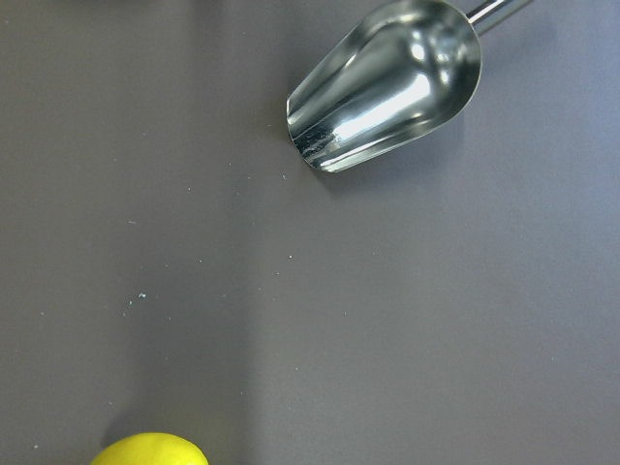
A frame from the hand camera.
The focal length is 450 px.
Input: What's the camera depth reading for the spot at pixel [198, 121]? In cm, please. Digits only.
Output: 35.6
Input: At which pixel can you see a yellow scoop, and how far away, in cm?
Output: No yellow scoop visible
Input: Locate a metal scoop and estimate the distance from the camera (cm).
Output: [387, 87], 33.0 centimetres
